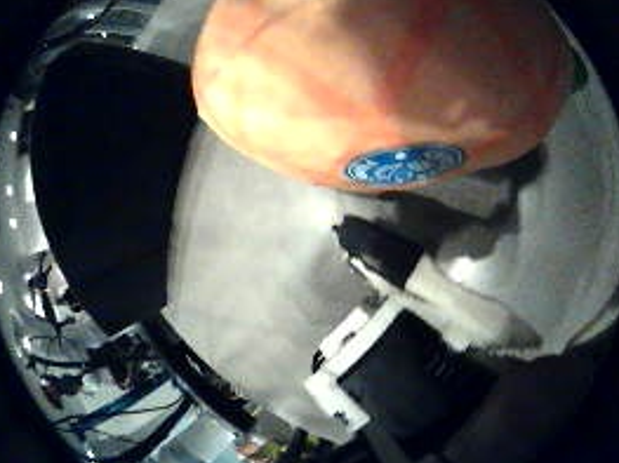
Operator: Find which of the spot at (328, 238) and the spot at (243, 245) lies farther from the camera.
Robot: spot at (243, 245)
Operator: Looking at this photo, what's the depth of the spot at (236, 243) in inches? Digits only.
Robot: 5.3
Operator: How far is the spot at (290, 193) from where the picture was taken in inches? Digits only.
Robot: 4.1
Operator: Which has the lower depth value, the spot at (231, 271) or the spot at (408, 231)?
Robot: spot at (408, 231)
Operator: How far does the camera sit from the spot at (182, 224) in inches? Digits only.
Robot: 6.6
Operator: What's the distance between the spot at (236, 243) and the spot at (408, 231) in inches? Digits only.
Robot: 4.7
